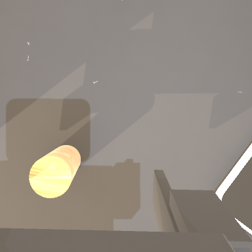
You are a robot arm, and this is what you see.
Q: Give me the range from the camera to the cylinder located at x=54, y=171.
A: 13.2 centimetres
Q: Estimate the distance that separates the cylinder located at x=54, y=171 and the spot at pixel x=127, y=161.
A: 7.1 centimetres
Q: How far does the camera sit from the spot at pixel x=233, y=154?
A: 20.1 centimetres
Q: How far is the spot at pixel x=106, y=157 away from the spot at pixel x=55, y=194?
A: 6.5 centimetres
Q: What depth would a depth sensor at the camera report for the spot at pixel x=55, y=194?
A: 13.2 centimetres
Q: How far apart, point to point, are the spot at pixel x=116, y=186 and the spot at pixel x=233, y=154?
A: 8.0 centimetres
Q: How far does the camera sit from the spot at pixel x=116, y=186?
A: 19.5 centimetres
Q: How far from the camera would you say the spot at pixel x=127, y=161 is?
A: 19.5 centimetres
